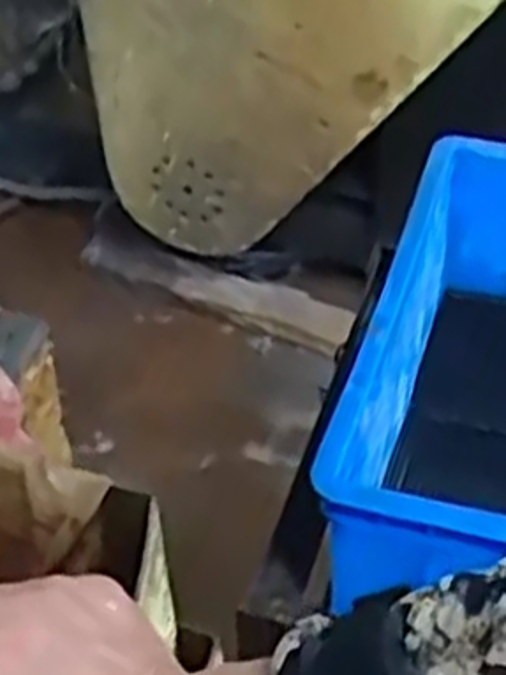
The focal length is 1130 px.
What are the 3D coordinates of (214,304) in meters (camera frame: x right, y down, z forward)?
(-0.062, -0.054, 1.832)

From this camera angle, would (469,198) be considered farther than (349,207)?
No

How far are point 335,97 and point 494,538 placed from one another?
2.900 feet

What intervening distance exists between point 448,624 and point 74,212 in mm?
1658

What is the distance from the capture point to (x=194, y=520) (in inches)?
64.76

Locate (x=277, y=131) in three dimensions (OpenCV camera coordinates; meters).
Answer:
(0.032, -0.265, 1.455)

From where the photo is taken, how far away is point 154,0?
137.4 cm

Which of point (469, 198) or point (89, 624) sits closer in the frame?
point (89, 624)

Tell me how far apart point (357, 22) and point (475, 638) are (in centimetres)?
103.6

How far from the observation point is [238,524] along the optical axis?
1.647m

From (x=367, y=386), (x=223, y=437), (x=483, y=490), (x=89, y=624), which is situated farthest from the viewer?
(x=223, y=437)

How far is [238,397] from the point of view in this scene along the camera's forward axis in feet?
5.663

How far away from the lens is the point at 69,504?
493mm

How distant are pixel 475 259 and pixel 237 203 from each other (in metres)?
0.718

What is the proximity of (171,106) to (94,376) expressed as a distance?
1.391ft

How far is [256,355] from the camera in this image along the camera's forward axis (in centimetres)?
177.7

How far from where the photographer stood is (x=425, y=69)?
1294 mm

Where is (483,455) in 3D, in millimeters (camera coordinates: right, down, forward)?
(168, 86, 817)

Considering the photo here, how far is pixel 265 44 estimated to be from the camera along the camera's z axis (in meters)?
1.354

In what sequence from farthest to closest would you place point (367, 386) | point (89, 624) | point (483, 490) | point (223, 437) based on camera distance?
1. point (223, 437)
2. point (483, 490)
3. point (367, 386)
4. point (89, 624)

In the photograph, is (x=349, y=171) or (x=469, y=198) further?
(x=349, y=171)

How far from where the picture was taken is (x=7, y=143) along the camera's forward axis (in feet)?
7.071

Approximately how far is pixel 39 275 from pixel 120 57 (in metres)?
0.812
